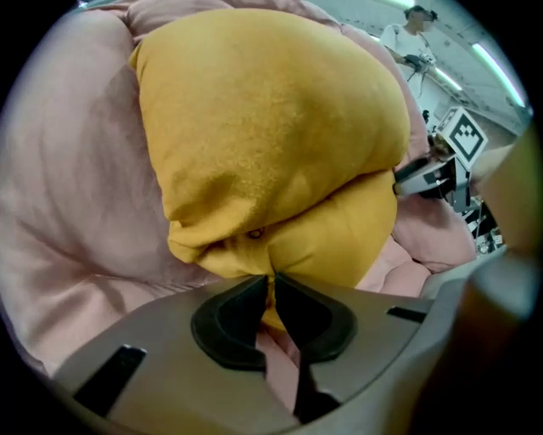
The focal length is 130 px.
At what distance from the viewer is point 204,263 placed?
0.329 feet
